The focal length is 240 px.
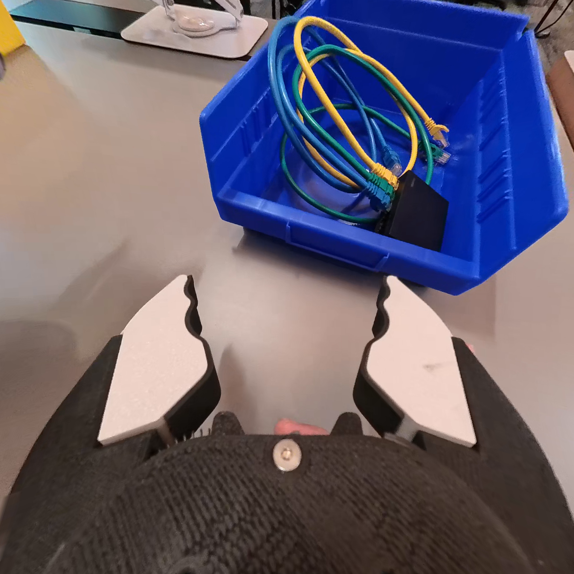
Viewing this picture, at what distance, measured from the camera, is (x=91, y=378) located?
70 millimetres

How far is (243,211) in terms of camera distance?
7.52 inches

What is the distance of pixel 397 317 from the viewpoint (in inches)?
3.65

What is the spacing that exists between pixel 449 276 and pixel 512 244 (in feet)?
0.122

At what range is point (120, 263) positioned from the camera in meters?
0.219

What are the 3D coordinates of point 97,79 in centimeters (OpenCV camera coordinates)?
(-27.9, -30.6, 35.4)

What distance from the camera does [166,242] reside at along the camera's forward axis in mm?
231

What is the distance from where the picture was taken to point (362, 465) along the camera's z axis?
49 mm

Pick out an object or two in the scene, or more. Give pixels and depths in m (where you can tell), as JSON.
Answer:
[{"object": "blue bin", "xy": [367, 257], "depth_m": 0.184}, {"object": "green cord", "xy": [288, 177]}, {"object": "yellow cord", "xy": [351, 47]}, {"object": "blue cord", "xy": [273, 83]}, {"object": "black switch", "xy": [416, 210], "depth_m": 0.209}]

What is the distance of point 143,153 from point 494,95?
1.249 ft

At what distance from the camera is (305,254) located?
23.1cm

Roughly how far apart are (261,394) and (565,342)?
0.252 metres

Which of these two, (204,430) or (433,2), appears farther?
(433,2)

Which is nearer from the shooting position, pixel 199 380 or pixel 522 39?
pixel 199 380

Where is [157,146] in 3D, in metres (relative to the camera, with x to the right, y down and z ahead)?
(-0.157, -0.170, 0.292)

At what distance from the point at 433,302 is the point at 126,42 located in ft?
2.037

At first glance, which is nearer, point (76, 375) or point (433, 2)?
point (76, 375)

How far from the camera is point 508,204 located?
16.0 cm
